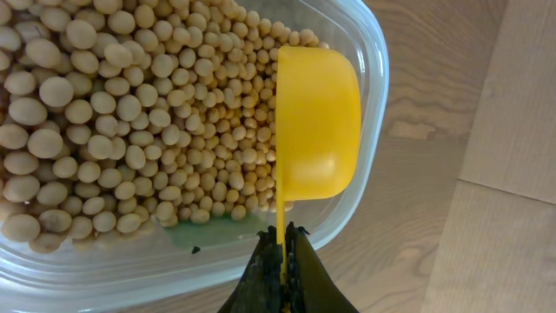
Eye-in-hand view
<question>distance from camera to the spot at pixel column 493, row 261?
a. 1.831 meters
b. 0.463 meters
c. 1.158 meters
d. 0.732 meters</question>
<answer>b. 0.463 meters</answer>
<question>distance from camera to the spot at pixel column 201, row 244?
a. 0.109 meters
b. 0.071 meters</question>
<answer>a. 0.109 meters</answer>
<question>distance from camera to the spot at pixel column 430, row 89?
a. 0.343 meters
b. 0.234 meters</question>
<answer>a. 0.343 meters</answer>
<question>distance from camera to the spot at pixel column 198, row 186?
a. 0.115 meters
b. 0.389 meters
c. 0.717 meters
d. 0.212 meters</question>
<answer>a. 0.115 meters</answer>
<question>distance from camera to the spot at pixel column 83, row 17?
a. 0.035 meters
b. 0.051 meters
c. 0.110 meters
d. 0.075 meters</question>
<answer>d. 0.075 meters</answer>
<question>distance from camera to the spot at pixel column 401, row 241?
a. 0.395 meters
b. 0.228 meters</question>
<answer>a. 0.395 meters</answer>
